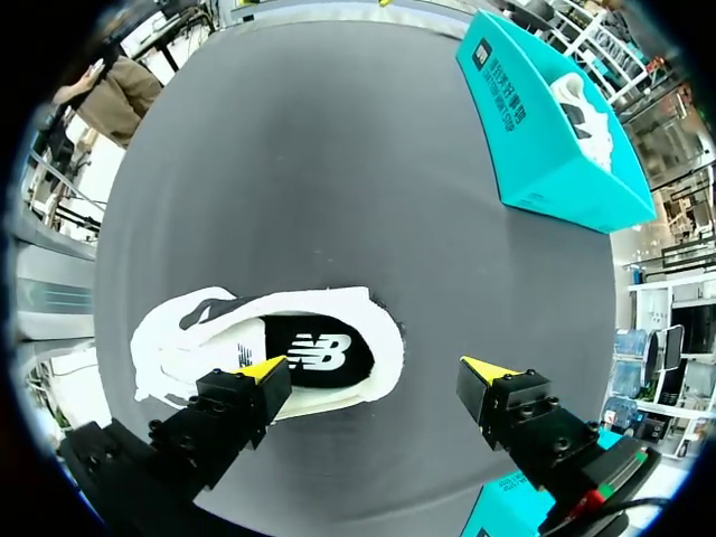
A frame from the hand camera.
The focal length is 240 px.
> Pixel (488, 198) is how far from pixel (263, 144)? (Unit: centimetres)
28.5 centimetres
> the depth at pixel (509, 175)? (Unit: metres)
0.235 metres
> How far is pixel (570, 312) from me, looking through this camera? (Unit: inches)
10.1 inches
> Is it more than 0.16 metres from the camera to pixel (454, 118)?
yes
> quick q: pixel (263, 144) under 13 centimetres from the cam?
no
